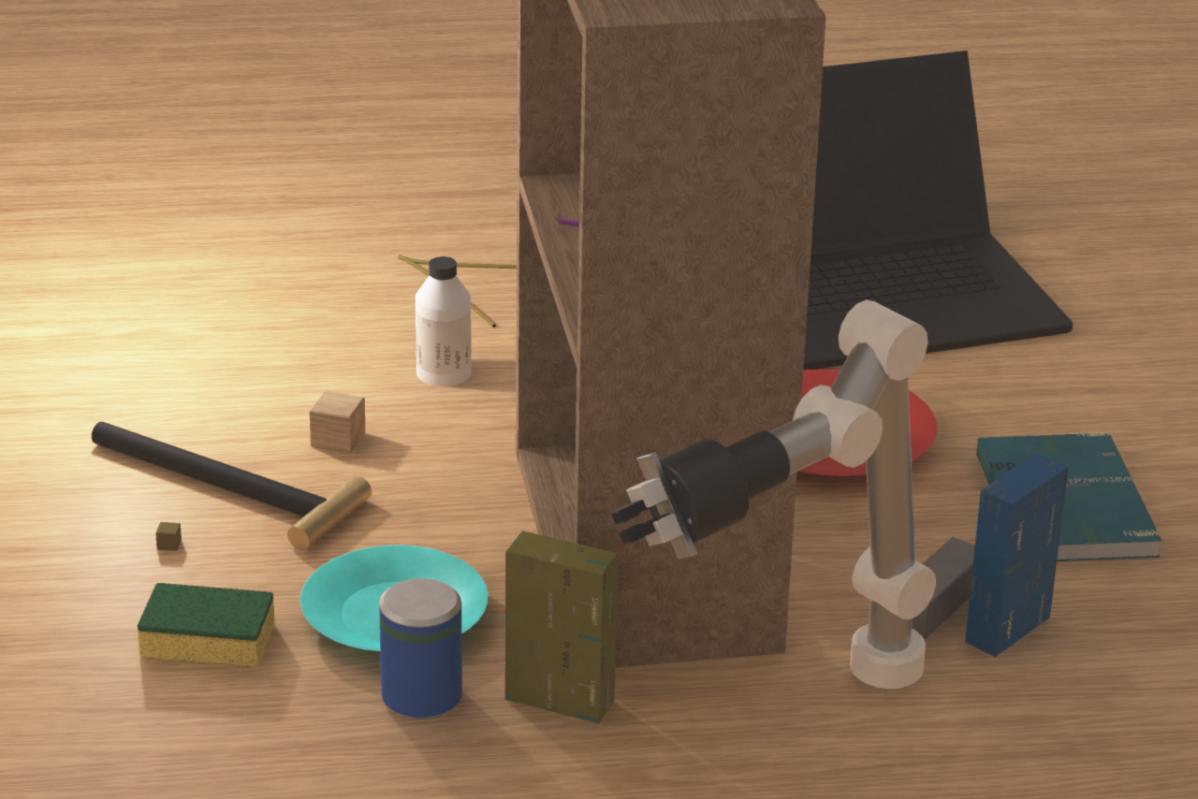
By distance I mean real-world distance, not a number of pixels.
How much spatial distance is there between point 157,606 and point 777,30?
2.671 feet

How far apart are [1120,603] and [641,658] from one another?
0.482 m

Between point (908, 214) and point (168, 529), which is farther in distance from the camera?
point (908, 214)

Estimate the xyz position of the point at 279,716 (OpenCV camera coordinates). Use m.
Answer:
(-0.291, 0.288, 2.576)

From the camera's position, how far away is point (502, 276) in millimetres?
3314

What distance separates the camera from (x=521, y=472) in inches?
115.74

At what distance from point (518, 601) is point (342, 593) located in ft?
0.856

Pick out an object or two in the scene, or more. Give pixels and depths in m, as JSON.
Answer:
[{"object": "can", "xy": [420, 648], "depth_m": 2.531}, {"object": "block", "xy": [168, 536], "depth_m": 2.796}]

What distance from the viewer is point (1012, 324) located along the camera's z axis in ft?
10.540

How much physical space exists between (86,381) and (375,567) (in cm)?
50.3

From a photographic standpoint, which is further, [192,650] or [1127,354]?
[1127,354]

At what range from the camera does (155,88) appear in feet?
12.302

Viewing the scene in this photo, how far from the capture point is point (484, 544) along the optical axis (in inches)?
111.21

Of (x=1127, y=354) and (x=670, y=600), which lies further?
(x=1127, y=354)

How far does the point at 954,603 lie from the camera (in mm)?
2730

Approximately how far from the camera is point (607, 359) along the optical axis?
247.9 cm

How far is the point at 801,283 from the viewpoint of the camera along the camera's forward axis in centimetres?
247.3

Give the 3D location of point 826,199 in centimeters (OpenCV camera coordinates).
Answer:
(27.0, -23.6, 335.4)
